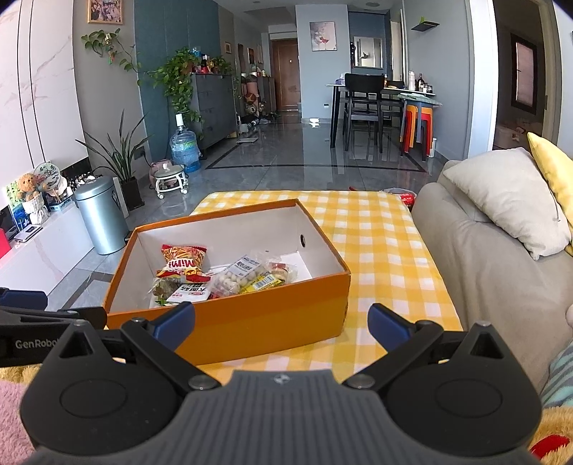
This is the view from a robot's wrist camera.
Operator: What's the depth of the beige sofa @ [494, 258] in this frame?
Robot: 47.6 centimeters
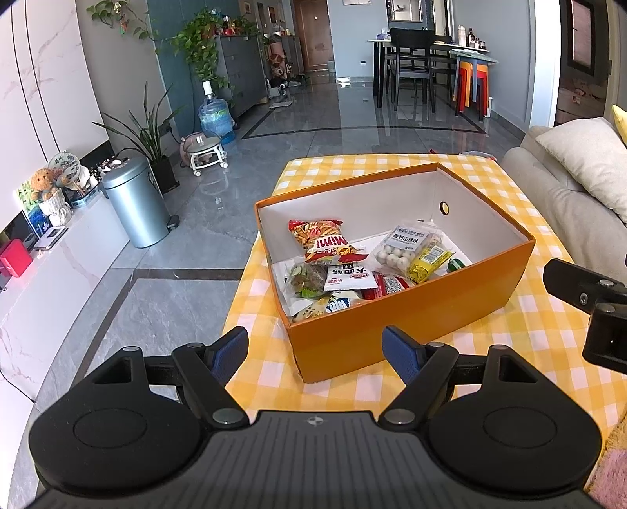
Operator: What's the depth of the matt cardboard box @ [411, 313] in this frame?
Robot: 25.9 centimeters
